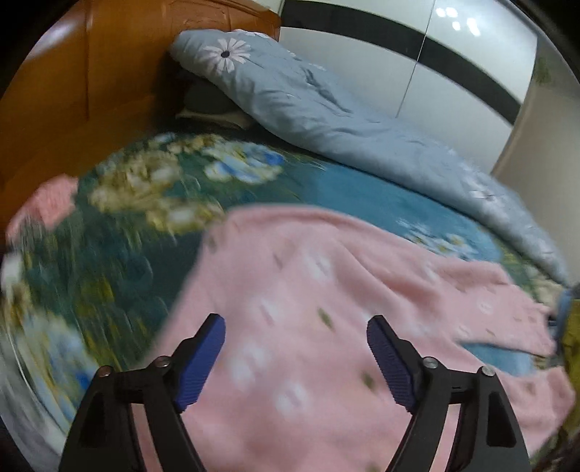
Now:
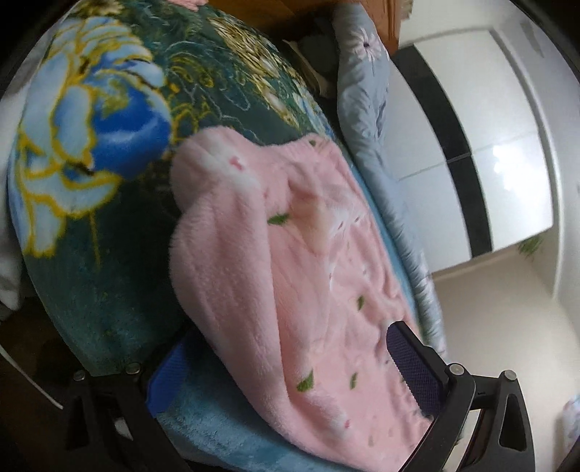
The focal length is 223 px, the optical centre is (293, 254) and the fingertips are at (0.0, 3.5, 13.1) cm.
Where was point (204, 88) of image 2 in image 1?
[106, 303]
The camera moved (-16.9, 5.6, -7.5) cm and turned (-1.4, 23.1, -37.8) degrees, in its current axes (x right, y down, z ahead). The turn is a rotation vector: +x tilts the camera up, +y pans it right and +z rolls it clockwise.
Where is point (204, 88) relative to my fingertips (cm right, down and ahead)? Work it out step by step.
In image 1: (106, 303)
Lens distortion: too large to triangulate
Depth ≈ 16.0 cm
Right of the camera ≈ -8.6 cm
Down from the camera ≈ -16.2 cm
Offset = (right, down, depth) − fingertips = (-8.6, -16.2, 16.0) − (0.0, 3.5, 13.1) = (-8.6, -19.7, 2.9) cm
Between the fingers? no
